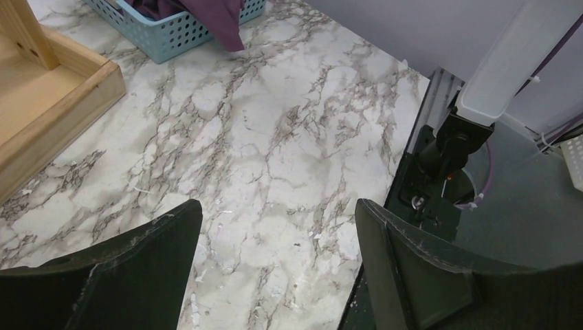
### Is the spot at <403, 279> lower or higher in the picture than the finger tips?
Lower

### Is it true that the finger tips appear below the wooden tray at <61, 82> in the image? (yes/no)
Yes

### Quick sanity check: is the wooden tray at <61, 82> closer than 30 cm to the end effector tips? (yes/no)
No

